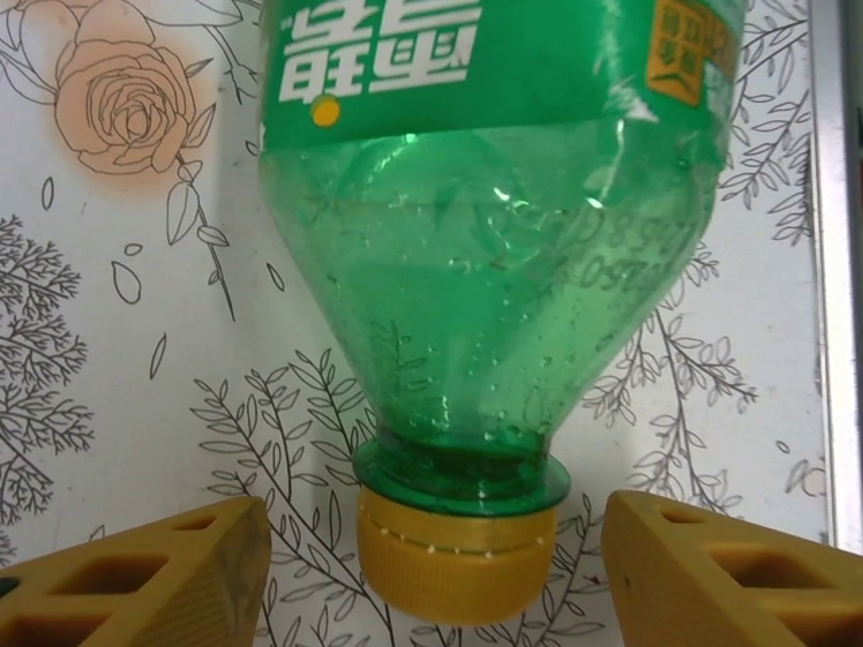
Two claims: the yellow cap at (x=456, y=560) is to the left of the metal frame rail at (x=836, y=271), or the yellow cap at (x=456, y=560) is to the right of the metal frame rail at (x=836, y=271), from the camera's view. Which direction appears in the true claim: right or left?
left
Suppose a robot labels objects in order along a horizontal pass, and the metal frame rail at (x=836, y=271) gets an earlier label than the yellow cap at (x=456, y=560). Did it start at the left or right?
right
